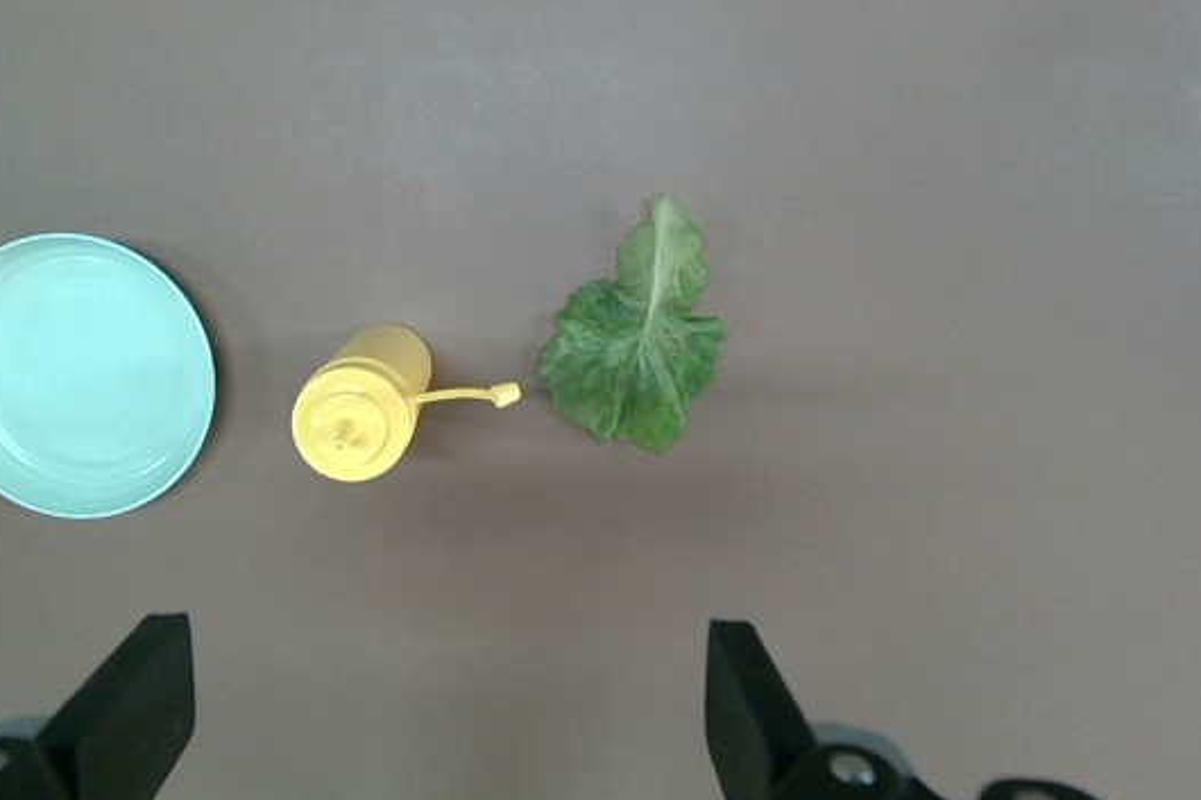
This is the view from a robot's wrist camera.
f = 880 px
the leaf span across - 138 millimetres
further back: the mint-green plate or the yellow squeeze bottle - the mint-green plate
